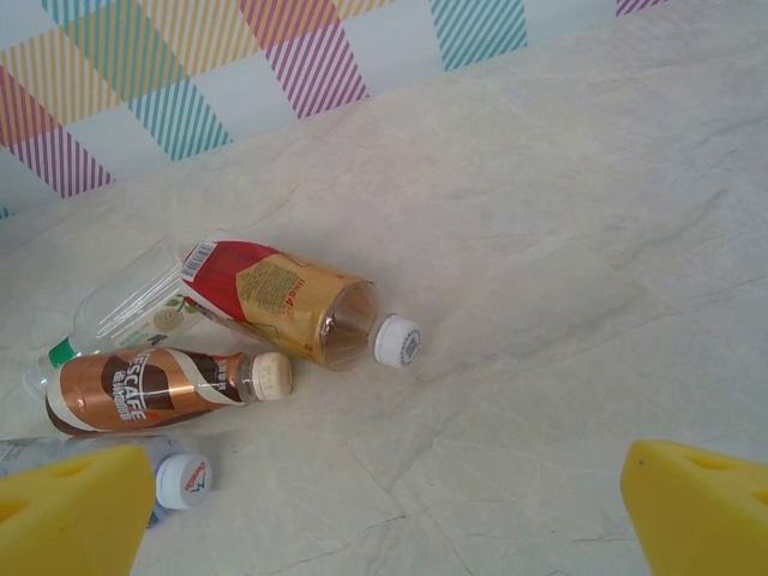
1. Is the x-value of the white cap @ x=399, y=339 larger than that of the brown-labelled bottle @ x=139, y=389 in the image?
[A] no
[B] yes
B
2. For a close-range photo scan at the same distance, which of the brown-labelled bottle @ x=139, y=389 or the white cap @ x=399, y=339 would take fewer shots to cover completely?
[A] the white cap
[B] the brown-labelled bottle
A
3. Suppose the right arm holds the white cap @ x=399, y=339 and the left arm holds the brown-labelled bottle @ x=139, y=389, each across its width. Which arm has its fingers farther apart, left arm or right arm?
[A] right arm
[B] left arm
B
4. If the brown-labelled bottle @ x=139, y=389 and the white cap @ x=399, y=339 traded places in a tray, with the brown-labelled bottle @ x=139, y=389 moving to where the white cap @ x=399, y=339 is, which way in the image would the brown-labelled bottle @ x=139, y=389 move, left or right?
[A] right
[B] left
A
